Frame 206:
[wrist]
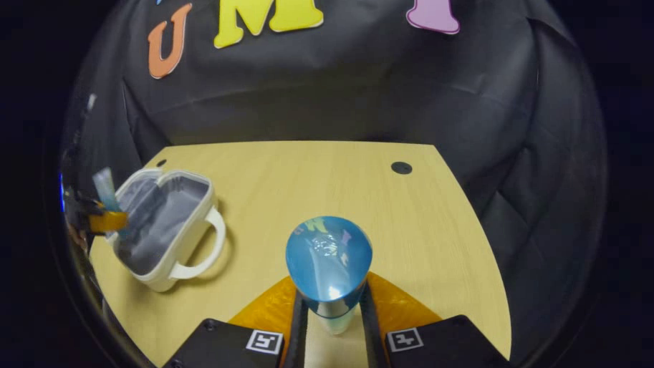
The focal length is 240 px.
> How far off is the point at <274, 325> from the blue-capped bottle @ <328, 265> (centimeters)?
about 4.0cm
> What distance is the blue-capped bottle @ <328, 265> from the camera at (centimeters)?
about 8.6cm
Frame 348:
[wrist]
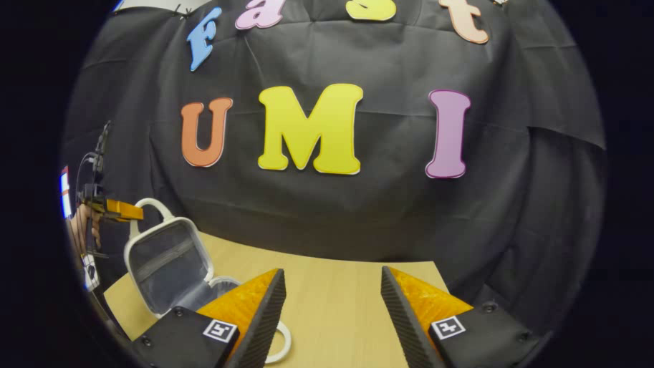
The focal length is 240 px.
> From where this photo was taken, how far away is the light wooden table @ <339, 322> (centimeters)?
about 51.7cm
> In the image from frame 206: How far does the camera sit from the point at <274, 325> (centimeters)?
about 8.1cm
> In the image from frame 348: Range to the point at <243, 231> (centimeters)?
about 87.7cm
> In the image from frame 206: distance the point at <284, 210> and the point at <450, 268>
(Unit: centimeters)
about 33.1cm
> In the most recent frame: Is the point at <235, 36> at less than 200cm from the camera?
yep
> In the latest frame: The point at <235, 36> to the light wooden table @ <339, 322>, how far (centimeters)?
about 122.2cm
